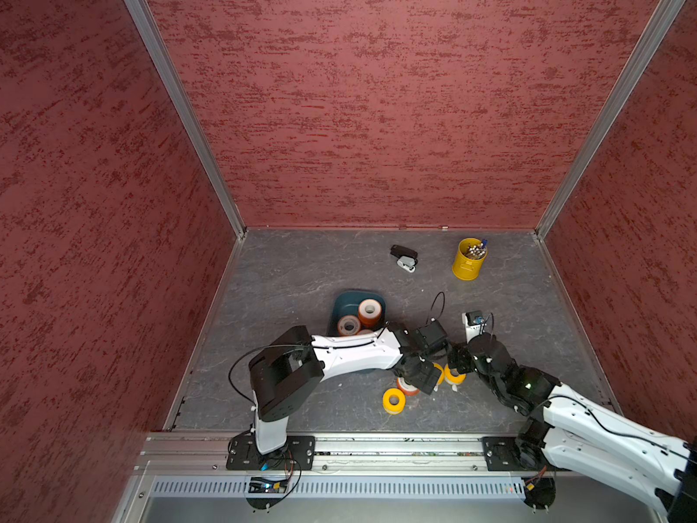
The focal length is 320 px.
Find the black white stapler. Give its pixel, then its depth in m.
(407, 260), 1.093 m
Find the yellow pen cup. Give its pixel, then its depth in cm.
(471, 253), 94.4 cm
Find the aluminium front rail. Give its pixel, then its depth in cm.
(173, 454), 76.8 cm
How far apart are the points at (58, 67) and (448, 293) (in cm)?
104.4
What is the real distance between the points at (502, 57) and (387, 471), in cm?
105.2
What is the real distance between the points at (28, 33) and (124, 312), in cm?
51.6
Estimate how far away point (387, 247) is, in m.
1.181
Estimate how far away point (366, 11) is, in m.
0.719
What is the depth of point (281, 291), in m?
1.057
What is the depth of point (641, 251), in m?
0.807
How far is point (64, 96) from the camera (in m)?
0.562
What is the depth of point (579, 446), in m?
0.594
